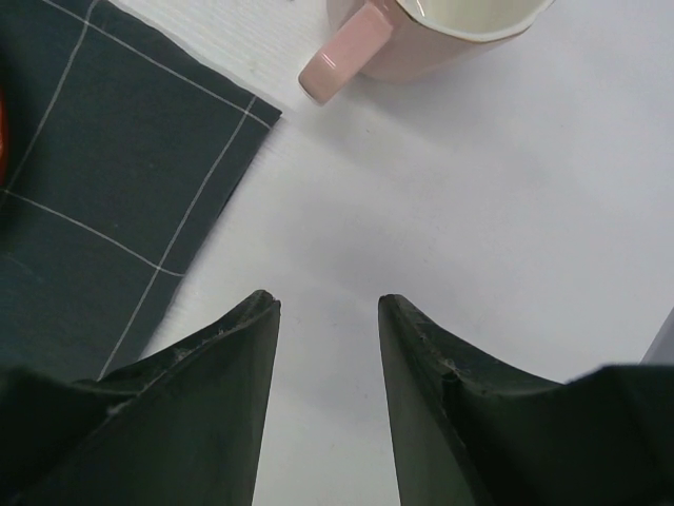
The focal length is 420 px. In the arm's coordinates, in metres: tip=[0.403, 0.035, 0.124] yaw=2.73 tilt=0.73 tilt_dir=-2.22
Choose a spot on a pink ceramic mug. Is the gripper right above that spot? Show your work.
Pink ceramic mug: at (394, 41)
Where the gripper would land: (292, 251)
Error right in the image ≈ 0.032 m
Error up in the image ≈ 0.097 m
Image right, in the arm's axes = (cos(yaw), sin(yaw)) = (cos(2.73), sin(2.73)) = (-0.916, 0.400)
Image up, in the arm's axes = (-sin(yaw), cos(yaw)) = (-0.400, -0.916)
Move = error right * image right + error up * image up = 0.032 * (-0.916, 0.400) + 0.097 * (-0.400, -0.916) = (-0.068, -0.076) m
Goal = tip + move = (0.403, 0.035) + (-0.068, -0.076) = (0.335, -0.041) m
Length of the move = sqrt((-0.068)^2 + (-0.076)^2) = 0.102 m
Lined up (within 0.02 m)? 0.102 >= 0.02, so no
